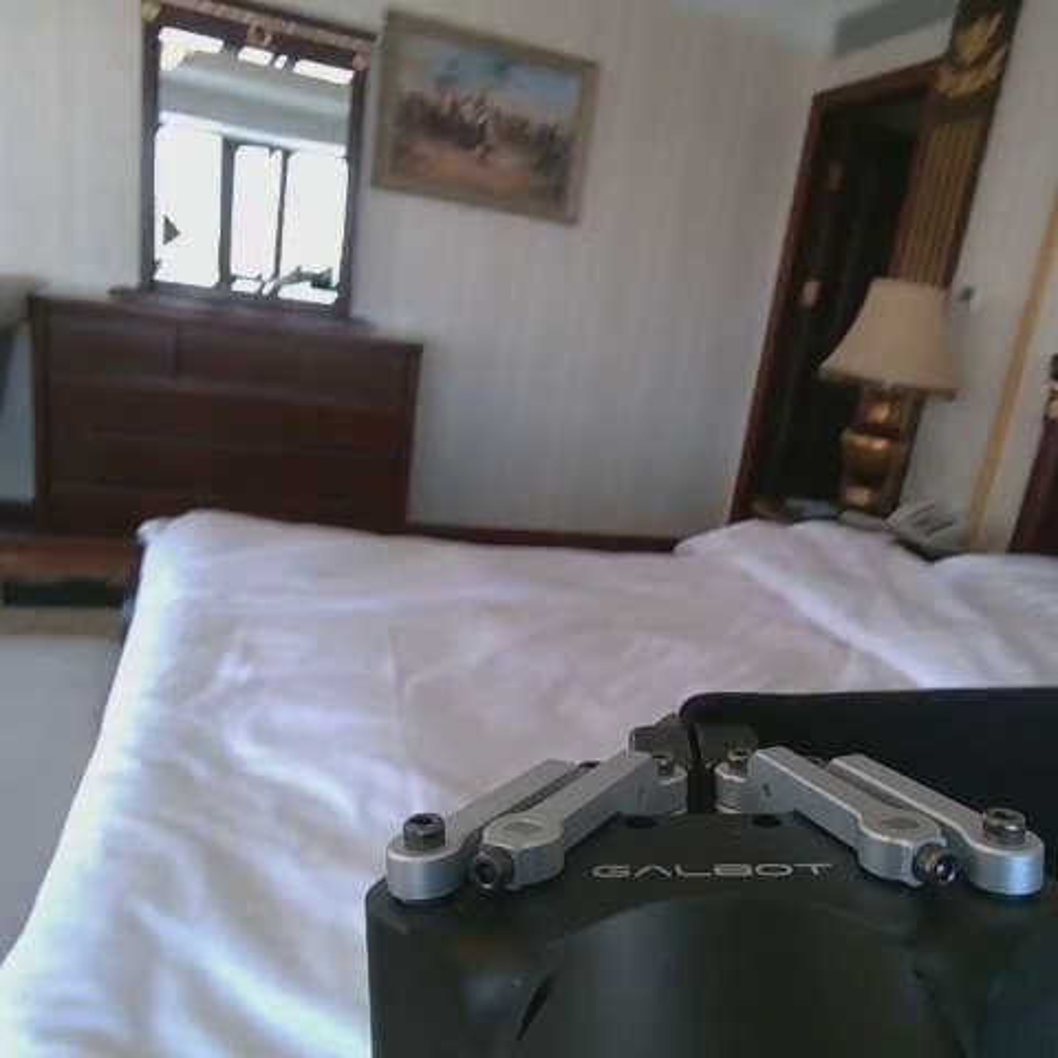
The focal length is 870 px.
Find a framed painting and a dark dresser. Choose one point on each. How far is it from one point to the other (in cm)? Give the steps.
Framed painting: at (486, 115), depth ≈ 323.9 cm
Dark dresser: at (177, 406), depth ≈ 275.4 cm
Offset across the image ≈ 147.0 cm
Depth offset = 323.9 − 275.4 = 48.5 cm
Distance = √(offset across the image² + depth offset²) = √(147.0² + 48.5²) = 154.8 cm
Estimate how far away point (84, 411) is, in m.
2.672
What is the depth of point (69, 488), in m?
2.718
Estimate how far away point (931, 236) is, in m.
2.877
